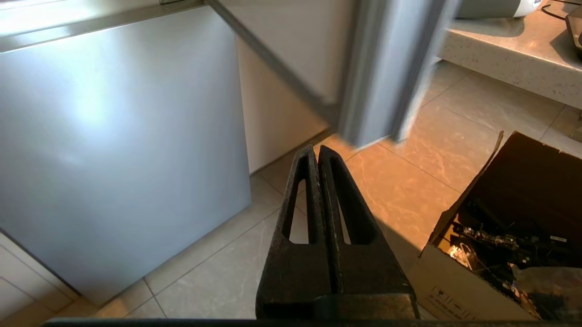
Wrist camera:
the spot at (450, 166) camera range: 137.9 centimeters
the spot at (111, 246) camera range: 81.1 centimeters
the spot at (441, 171) camera range: 135.4 centimeters
the spot at (87, 81) camera range: 55.9 centimeters
the spot at (496, 188) camera range: 107.2 centimeters
the spot at (41, 177) camera range: 59.1 centimeters
